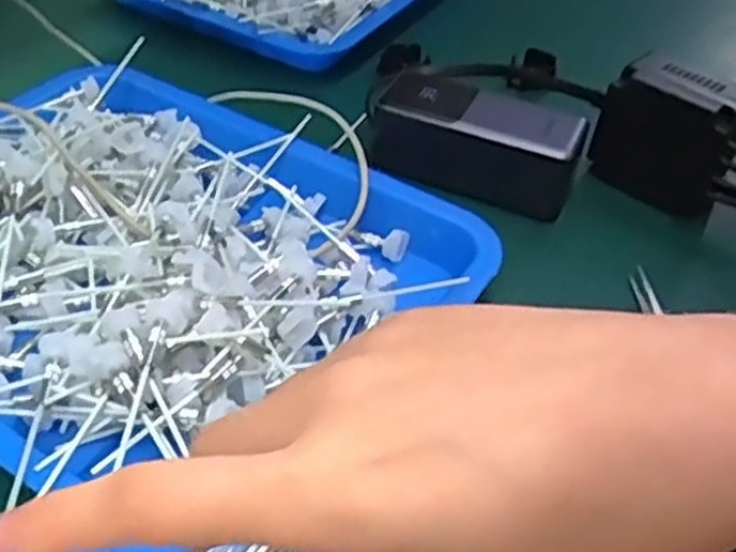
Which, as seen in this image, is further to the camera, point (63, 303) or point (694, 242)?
point (694, 242)

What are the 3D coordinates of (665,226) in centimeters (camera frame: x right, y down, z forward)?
(19.4, -3.2, 52.0)

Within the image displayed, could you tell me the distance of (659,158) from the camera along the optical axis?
50.4cm

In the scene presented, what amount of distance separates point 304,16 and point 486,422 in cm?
53.0

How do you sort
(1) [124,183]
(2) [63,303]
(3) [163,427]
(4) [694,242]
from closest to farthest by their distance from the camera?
(3) [163,427], (2) [63,303], (1) [124,183], (4) [694,242]

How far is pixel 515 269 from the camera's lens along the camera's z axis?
0.481 metres

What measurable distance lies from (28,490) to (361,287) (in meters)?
0.186

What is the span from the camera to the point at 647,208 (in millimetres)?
529

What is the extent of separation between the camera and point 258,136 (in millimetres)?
502

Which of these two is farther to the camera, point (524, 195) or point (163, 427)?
point (524, 195)

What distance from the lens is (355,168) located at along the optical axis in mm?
476

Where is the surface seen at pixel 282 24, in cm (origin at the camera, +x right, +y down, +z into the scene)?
(-6.4, -19.1, 60.0)

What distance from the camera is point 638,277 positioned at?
17.78 inches

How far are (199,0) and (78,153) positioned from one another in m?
0.219

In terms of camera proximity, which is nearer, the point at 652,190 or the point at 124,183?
the point at 124,183

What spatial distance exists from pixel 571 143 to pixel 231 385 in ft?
0.845

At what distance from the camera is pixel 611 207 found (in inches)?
20.95

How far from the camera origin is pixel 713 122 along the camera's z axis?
472 millimetres

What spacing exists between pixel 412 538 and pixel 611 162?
16.89 inches

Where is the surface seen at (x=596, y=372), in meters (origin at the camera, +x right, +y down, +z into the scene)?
(0.046, 0.020, 0.160)

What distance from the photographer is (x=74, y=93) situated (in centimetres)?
49.8

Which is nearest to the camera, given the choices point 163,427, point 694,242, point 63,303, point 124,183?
point 163,427

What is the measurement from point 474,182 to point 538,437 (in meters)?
0.372
